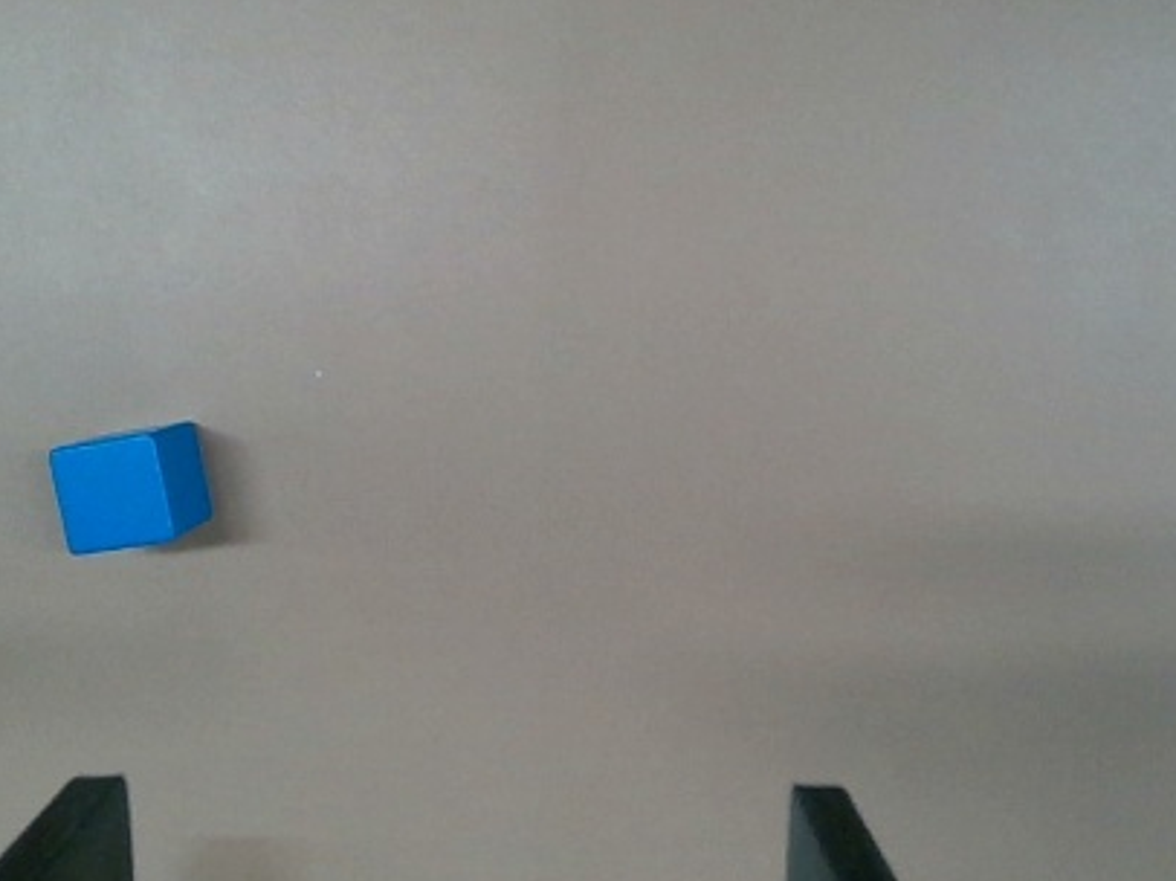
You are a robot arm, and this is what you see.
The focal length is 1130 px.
Do you think the blue block at [128, 488] is too wide for the gripper fingers if they open to 30 millimetres?
A: Yes
B: No
Answer: A
Move the blue block at [128, 488], not the camera: which way, horizontally, gets it centred in the image?
A: right
B: left
Answer: A
